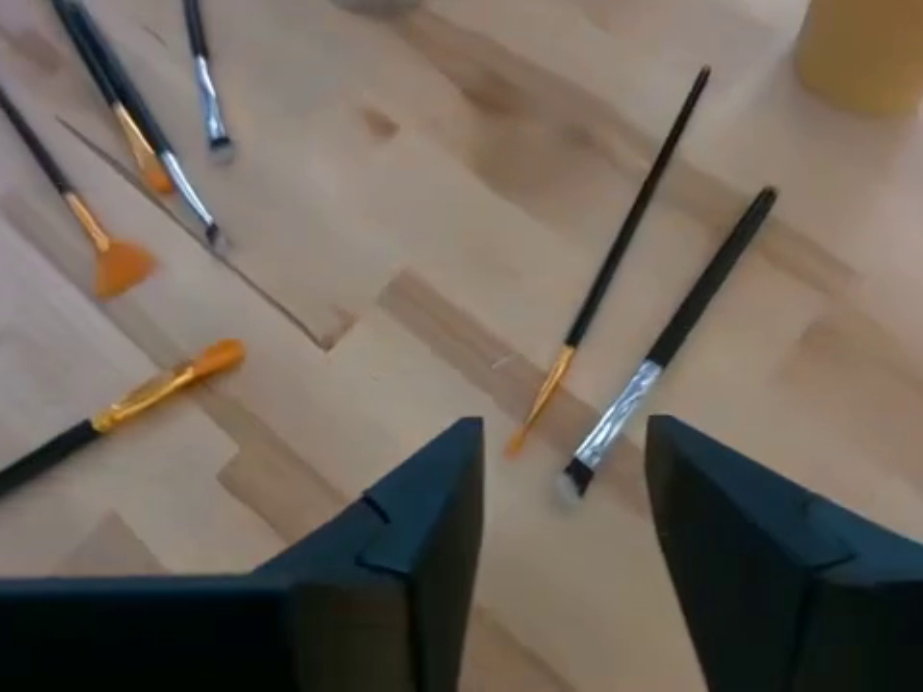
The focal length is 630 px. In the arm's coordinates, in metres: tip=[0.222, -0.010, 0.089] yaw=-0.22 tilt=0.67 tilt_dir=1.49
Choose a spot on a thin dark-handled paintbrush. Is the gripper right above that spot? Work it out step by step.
Thin dark-handled paintbrush: pixel (581, 471)
Going straight down, the gripper lands at: (588, 490)
Offset right in the picture ≈ -0.003 m
Offset up in the picture ≈ 0.007 m
Picture right, in the arm's axes = (cos(yaw), sin(yaw)) = (cos(-0.22), sin(-0.22)) = (0.976, -0.218)
Picture up, in the arm's axes = (-sin(yaw), cos(yaw)) = (0.218, 0.976)
Move = offset right × picture right + offset up × picture up = -0.003 × (0.976, -0.218) + 0.007 × (0.218, 0.976) = (-0.001, 0.007) m
Goal = tip + move = (0.222, -0.010) + (-0.001, 0.007) = (0.221, -0.003) m
Distance to move = √((-0.001)² + 0.007²) = 0.007 m
Lined up (within 0.02 m)? 0.007 < 0.02, so yes
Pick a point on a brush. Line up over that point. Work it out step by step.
Brush: pixel (208, 97)
Going straight down, the gripper lands at: (588, 490)
Offset right in the picture ≈ -0.154 m
Offset up in the picture ≈ 0.161 m
Picture right, in the arm's axes = (cos(yaw), sin(yaw)) = (cos(-0.22), sin(-0.22)) = (0.976, -0.218)
Picture up, in the arm's axes = (-sin(yaw), cos(yaw)) = (0.218, 0.976)
Move = offset right × picture right + offset up × picture up = -0.154 × (0.976, -0.218) + 0.161 × (0.218, 0.976) = (-0.115, 0.191) m
Goal = tip + move = (0.222, -0.010) + (-0.115, 0.191) = (0.107, 0.181) m
Distance to move = √((-0.115)² + 0.191²) = 0.223 m
Lined up before the move (within 0.02 m)? 0.223 ≥ 0.02, so no
